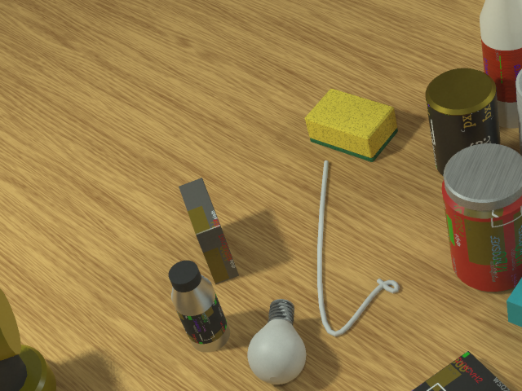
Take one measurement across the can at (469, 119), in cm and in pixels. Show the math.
Actual size ~ 7.1 cm
Edge pixels: (430, 125), (498, 115)
Apparent size = sqrt((498 - 430)**2 + (125 - 115)**2) = 69 px
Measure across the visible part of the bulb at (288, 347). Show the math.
Actual size ~ 5.1 cm
Edge pixels: (258, 331), (305, 356)
Apparent size = sqrt((305 - 258)**2 + (356 - 331)**2) = 53 px
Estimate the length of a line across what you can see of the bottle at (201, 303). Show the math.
Actual size ~ 4.3 cm
Edge pixels: (177, 314), (217, 297)
Apparent size = sqrt((217 - 177)**2 + (314 - 297)**2) = 43 px
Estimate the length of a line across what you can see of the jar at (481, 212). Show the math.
Actual size ~ 15.0 cm
Edge pixels: (481, 144), (481, 290)
Apparent size = 290 - 144 = 146 px
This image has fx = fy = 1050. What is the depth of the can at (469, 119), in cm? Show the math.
Depth = focal length * actual size / apparent size = 1050 * 7.1 / 69 = 108.0 cm
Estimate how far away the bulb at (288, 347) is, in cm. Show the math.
Depth = focal length * actual size / apparent size = 1050 * 5.1 / 53 = 101.0 cm
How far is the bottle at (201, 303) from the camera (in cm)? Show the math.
Depth = focal length * actual size / apparent size = 1050 * 4.3 / 43 = 105.0 cm
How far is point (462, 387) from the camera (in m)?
0.967
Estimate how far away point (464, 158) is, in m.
1.000
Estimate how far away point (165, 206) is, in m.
1.242
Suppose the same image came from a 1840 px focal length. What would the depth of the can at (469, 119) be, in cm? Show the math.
Depth = focal length * actual size / apparent size = 1840 * 7.1 / 69 = 189.3 cm
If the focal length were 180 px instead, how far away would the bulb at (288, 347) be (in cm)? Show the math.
Depth = focal length * actual size / apparent size = 180 * 5.1 / 53 = 17.3 cm
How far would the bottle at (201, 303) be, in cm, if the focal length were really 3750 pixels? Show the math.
Depth = focal length * actual size / apparent size = 3750 * 4.3 / 43 = 375.0 cm
